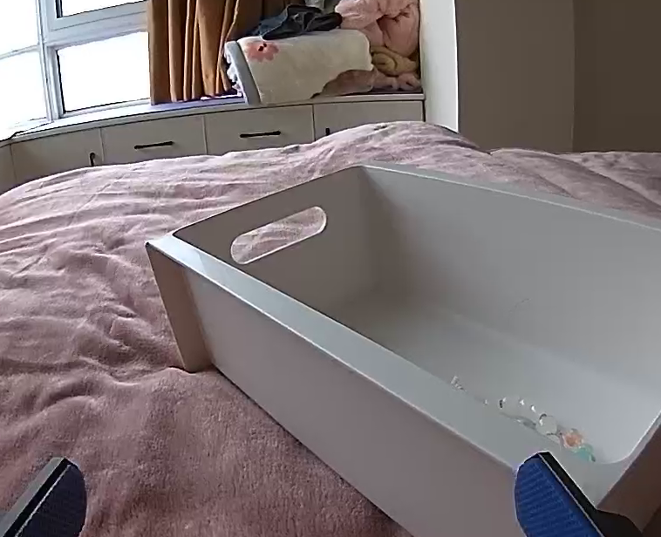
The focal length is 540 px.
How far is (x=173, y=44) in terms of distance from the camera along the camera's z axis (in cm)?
198.6

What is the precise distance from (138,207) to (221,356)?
1.284 feet

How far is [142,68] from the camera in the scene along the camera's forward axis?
7.118 feet

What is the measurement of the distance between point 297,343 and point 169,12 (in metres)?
2.123

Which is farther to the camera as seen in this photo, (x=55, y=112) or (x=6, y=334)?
(x=55, y=112)

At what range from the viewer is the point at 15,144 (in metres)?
1.612

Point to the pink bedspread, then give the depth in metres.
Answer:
(12, 373), 0.328 metres

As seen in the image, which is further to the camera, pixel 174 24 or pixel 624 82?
pixel 174 24

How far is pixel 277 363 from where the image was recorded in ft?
0.807

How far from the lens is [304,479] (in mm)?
246

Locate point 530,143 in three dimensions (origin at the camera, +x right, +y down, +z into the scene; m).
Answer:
(0.593, -0.376, 1.484)

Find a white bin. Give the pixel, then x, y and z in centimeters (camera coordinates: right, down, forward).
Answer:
(317, 338), at (-0.4, 2.5, 18.7)

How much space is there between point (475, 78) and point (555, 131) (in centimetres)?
29.9

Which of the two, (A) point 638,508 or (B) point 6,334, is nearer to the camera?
(A) point 638,508

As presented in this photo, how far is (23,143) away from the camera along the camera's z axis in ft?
5.303

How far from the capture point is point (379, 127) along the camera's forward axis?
825 mm

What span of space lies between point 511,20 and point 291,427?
143.5cm

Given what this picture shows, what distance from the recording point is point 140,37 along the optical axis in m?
2.109

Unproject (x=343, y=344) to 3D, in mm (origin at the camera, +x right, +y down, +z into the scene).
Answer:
(4, 26, 181)
